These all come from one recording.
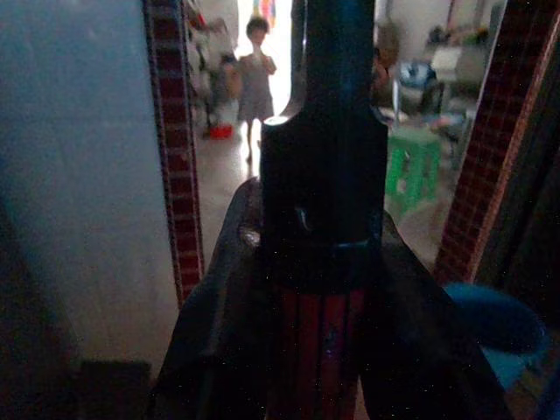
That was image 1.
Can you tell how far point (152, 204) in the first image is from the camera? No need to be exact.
Roughly 75 cm.
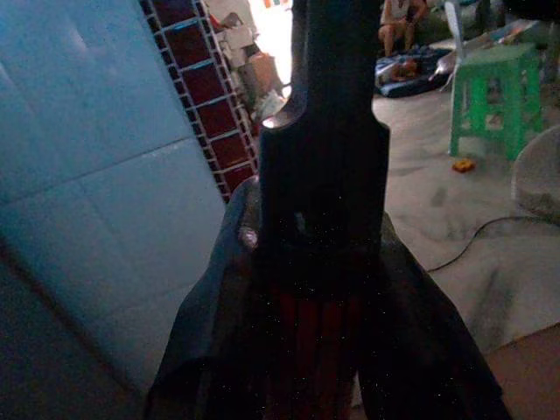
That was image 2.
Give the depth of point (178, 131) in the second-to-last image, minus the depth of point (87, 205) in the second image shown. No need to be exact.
16 cm.
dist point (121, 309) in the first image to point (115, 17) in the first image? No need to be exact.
Roughly 62 cm.
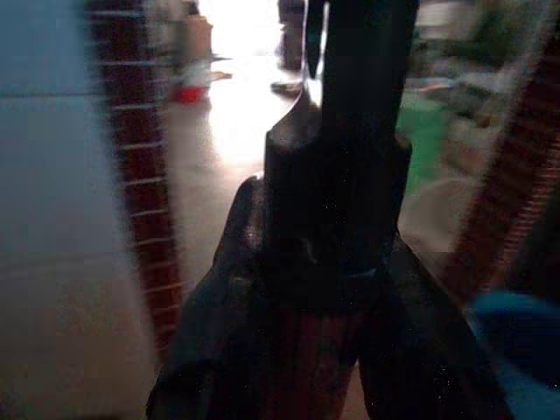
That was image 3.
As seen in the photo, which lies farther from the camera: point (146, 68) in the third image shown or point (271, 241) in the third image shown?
Point (146, 68) in the third image shown.
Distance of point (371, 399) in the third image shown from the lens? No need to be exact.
Roughly 7 cm.
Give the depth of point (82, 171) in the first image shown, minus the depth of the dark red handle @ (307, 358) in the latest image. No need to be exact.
62 cm.
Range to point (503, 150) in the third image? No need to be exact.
Roughly 98 cm.
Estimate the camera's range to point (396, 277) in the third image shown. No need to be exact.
Roughly 7 cm.
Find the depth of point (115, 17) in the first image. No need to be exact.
Roughly 58 cm.
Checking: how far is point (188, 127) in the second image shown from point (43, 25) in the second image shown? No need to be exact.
Roughly 19 cm.
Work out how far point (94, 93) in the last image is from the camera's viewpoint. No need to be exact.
Roughly 42 cm.
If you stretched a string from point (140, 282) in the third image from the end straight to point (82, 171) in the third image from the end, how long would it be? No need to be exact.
Roughly 28 cm.
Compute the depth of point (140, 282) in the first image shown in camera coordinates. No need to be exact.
Roughly 83 cm.
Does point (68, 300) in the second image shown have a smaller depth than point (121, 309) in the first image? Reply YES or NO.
YES.
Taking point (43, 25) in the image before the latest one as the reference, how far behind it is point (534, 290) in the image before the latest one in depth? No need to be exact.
Roughly 52 cm.
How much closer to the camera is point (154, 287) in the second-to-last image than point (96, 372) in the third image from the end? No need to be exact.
30 cm.
